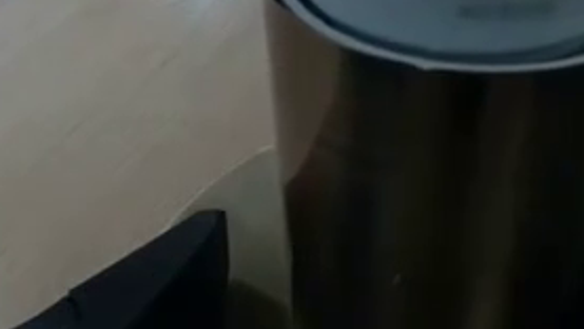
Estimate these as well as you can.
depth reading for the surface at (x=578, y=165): 7 centimetres.
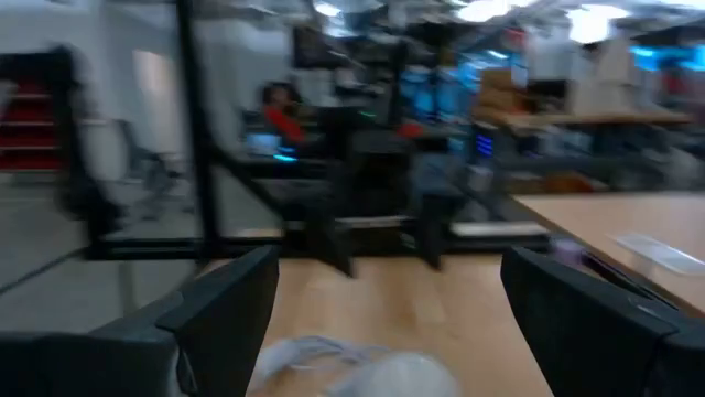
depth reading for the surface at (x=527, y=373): 41 centimetres.
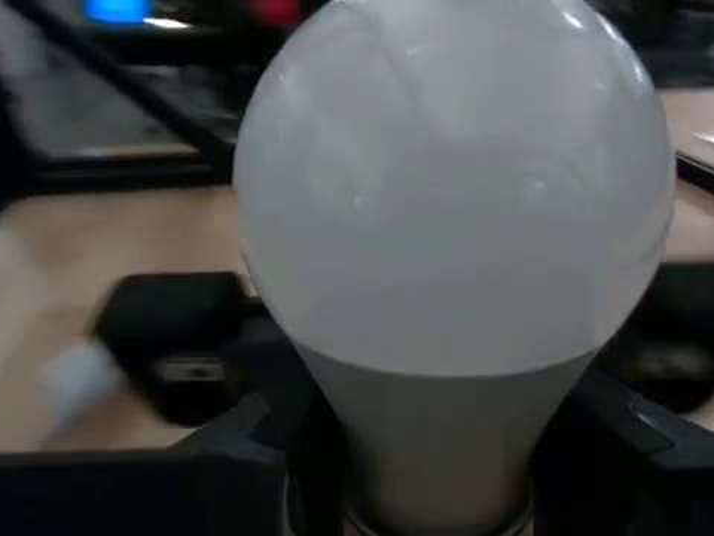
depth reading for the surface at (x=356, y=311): 6 centimetres.
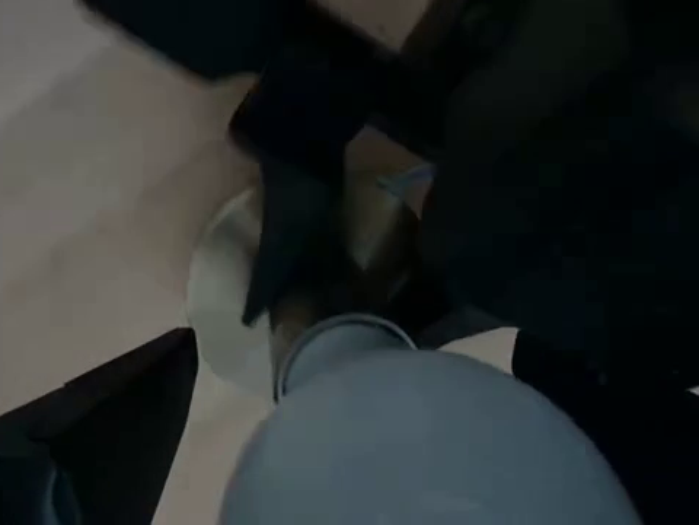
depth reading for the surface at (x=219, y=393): 20 centimetres.
